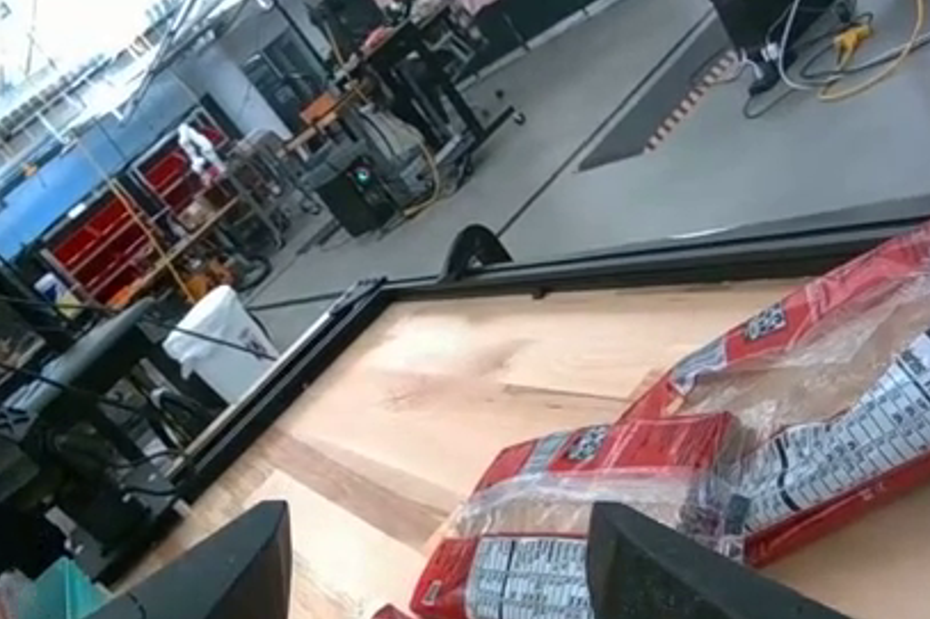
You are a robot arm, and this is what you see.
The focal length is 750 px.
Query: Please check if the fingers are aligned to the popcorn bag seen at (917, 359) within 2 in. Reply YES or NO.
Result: NO
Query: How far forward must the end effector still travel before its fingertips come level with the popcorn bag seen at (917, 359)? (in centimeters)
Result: 8.0 cm
